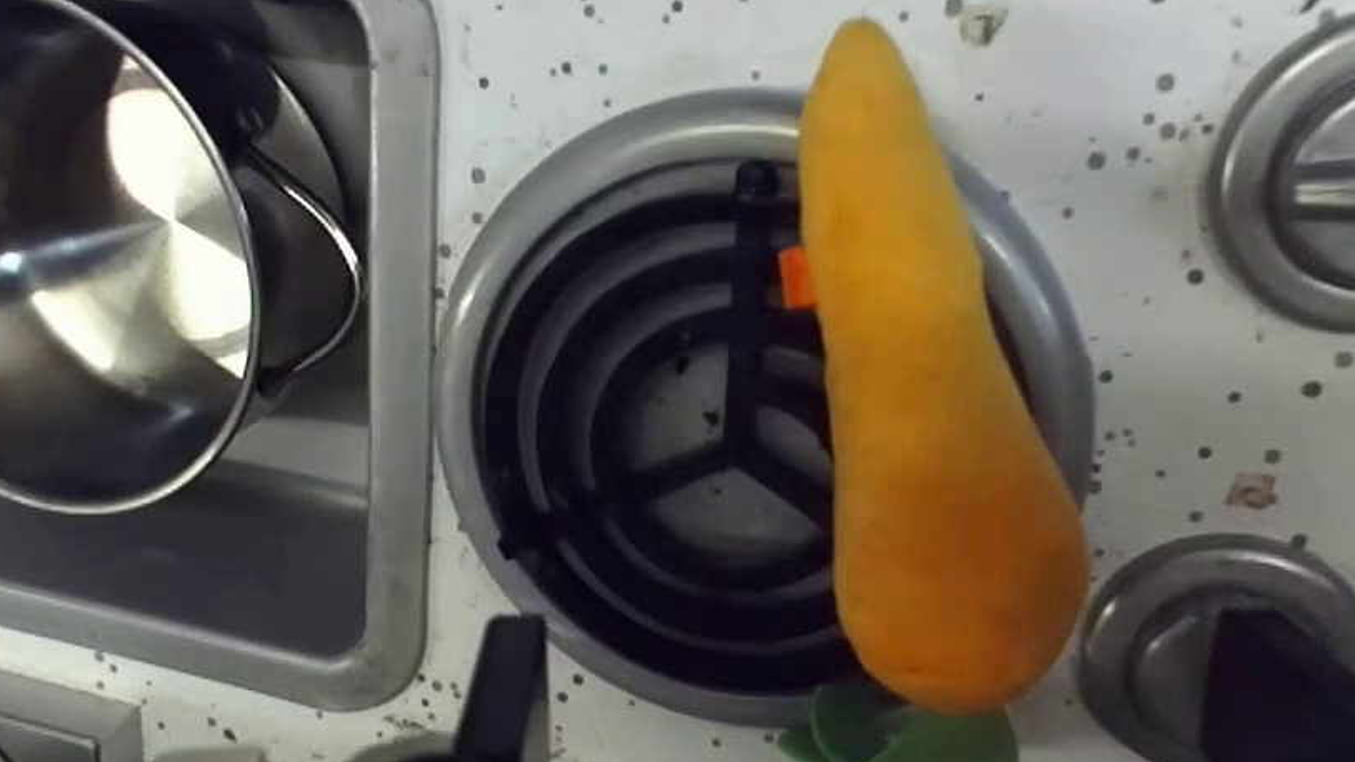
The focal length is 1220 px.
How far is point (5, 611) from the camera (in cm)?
31.9
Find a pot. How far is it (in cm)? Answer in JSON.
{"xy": [85, 289], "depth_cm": 32.0}
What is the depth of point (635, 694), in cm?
27.4
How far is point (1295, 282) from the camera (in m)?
0.206
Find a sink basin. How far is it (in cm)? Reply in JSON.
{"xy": [249, 586], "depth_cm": 30.7}
